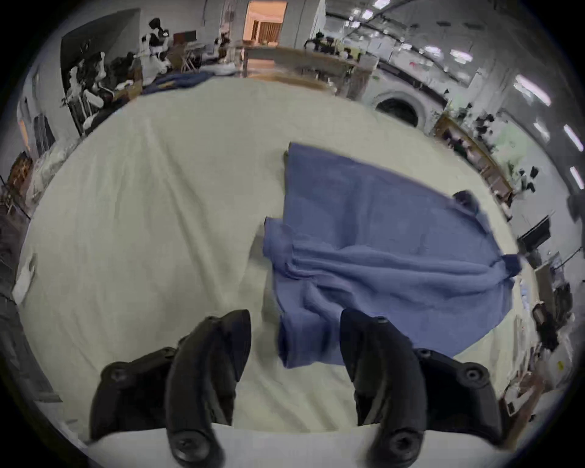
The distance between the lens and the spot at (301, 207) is 8 inches.
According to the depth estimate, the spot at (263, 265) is 7 inches from the camera.
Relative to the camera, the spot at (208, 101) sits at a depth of 13 inches.
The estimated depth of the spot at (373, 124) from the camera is 17 inches.
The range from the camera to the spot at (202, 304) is 5 inches.
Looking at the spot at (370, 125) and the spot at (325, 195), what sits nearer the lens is the spot at (325, 195).
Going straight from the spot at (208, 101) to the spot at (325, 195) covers 17 inches.
